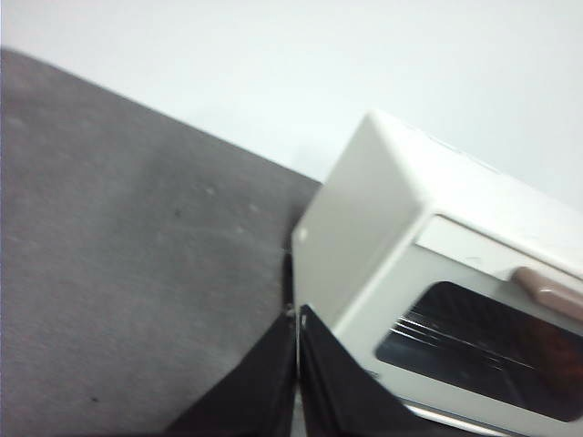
**would 85 mm of forward travel leave the gripper short of the beige handle located at (549, 293)
(1) No
(2) Yes**
(2) Yes

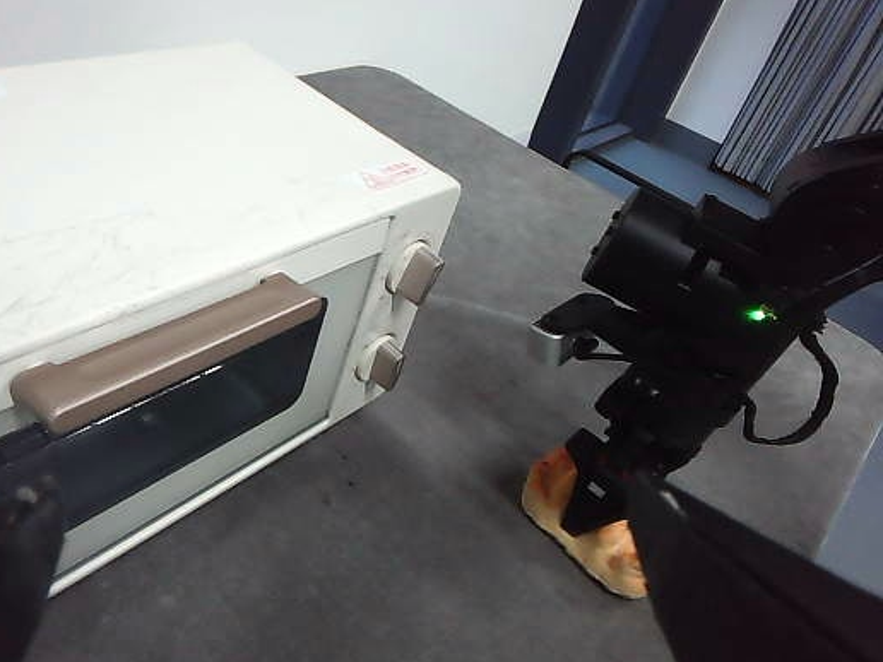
**would 87 mm of forward travel leave the gripper short of the beige handle located at (74, 392)
(1) No
(2) Yes**
(2) Yes

